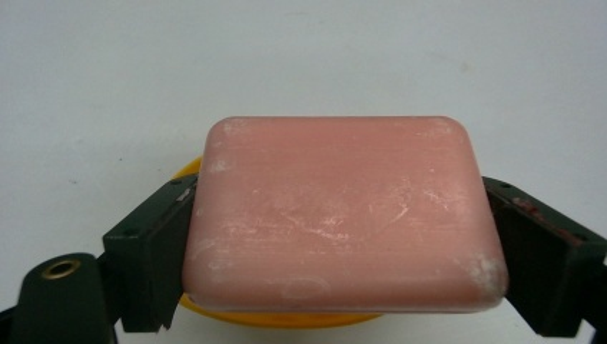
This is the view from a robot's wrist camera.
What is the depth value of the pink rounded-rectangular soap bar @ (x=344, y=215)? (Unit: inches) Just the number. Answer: 2.8
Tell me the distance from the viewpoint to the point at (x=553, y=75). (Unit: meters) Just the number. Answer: 0.226
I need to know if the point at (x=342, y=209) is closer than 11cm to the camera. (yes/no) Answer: Yes.
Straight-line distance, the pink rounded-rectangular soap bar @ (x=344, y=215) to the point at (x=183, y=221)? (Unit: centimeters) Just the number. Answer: 3.8
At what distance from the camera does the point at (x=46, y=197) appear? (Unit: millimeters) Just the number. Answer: 169
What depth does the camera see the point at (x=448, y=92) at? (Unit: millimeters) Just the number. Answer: 215
